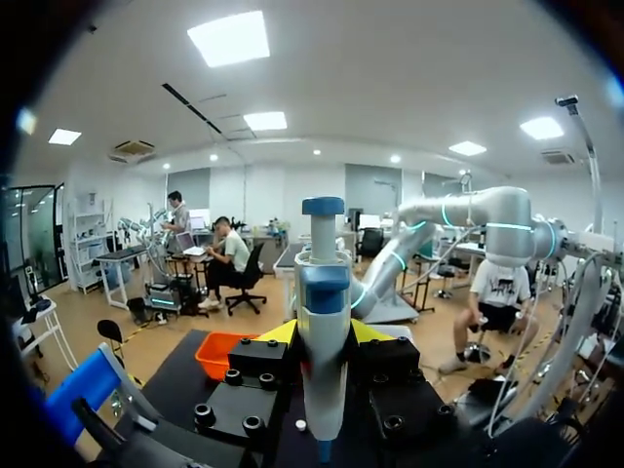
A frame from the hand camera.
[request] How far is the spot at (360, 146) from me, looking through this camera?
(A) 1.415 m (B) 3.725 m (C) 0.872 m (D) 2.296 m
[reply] (B)
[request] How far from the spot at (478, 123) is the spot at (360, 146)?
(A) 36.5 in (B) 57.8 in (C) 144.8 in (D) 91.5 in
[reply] (D)
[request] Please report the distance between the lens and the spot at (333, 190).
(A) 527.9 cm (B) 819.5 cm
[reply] (A)
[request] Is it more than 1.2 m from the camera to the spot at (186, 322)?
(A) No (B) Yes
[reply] (B)
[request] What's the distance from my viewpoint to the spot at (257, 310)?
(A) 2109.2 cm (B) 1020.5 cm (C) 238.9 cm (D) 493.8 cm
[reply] (C)
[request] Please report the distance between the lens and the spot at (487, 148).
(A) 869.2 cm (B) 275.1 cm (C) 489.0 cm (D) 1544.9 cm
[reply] (B)
